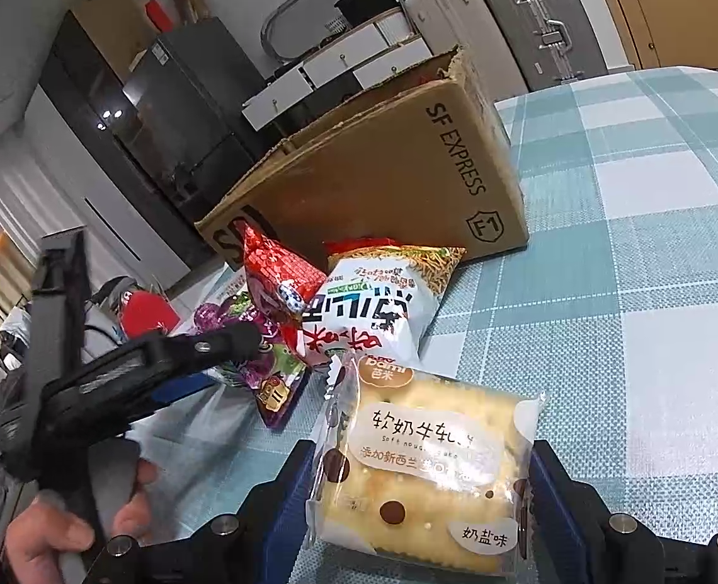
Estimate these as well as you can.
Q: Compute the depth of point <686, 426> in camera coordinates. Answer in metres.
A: 0.096 metres
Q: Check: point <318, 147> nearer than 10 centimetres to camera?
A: no
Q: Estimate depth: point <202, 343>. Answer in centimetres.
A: 17.0 centimetres
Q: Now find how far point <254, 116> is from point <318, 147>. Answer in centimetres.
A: 216.5 centimetres
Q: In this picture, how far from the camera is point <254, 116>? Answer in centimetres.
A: 205.6 centimetres
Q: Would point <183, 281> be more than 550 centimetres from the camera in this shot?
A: no
